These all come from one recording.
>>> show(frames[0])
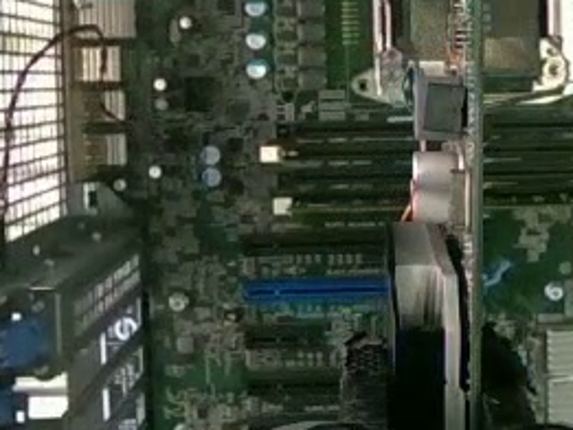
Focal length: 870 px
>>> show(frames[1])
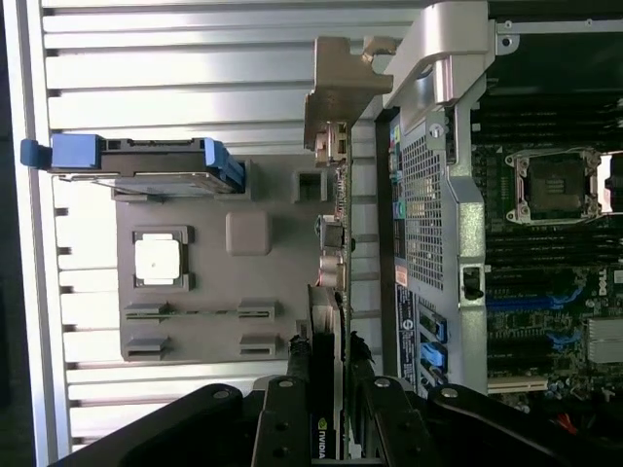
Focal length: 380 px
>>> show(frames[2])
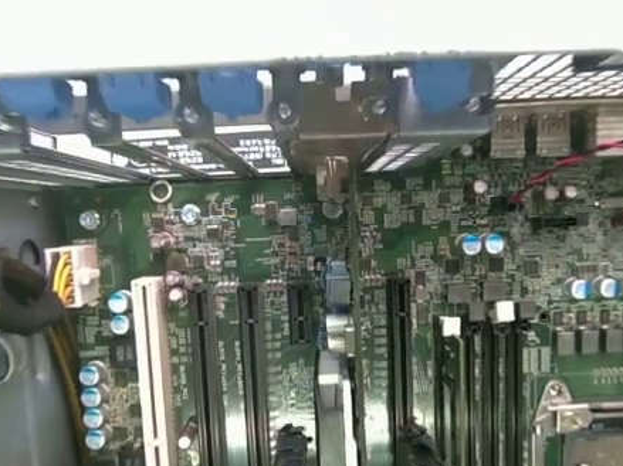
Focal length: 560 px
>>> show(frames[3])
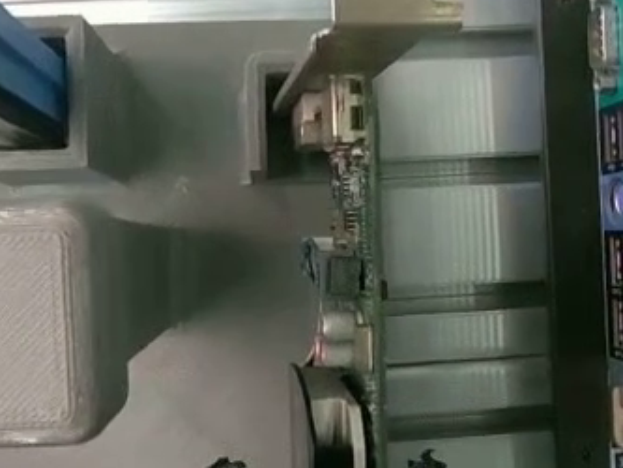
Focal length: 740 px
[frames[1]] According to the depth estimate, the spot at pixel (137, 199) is 35.4 cm from the camera.
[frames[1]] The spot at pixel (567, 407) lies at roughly 37.6 cm from the camera.
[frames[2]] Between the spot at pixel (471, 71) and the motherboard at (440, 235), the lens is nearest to the spot at pixel (471, 71).
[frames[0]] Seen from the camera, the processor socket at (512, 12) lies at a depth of 35.6 cm.
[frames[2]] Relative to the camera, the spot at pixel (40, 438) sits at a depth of 21.2 cm.
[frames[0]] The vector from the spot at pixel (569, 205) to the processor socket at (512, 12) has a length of 8.8 cm.
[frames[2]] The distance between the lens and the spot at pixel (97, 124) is 12.3 cm.
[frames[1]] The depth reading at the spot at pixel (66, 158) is 23.0 cm.
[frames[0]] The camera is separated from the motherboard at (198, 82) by 37.4 cm.
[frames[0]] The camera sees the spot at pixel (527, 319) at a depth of 37.9 cm.
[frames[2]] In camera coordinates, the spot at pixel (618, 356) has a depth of 23.2 cm.
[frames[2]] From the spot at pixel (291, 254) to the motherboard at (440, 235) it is 6.2 cm.
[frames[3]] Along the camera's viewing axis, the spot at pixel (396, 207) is 23.1 cm out.
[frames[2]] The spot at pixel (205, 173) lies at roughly 21.3 cm from the camera.
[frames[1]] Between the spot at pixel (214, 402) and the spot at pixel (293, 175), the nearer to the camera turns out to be the spot at pixel (214, 402).
